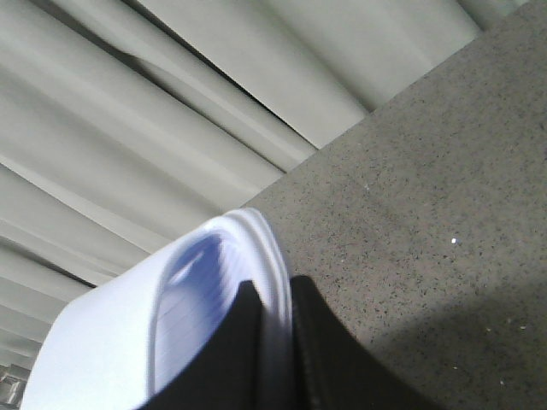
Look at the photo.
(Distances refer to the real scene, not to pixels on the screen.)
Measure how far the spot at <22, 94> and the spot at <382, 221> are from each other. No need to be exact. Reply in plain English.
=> roughly 573 mm
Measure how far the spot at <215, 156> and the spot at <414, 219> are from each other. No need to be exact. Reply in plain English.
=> roughly 357 mm
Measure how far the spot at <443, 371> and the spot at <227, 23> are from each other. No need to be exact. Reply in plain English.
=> roughly 443 mm
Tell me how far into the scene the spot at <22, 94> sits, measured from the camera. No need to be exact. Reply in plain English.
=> The camera is 650 mm from the spot at <22, 94>.
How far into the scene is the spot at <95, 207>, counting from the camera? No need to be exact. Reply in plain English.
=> Approximately 773 mm.
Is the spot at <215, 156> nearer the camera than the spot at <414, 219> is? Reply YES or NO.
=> NO
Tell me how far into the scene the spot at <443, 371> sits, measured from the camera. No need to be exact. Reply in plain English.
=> The spot at <443, 371> sits about 318 mm away.
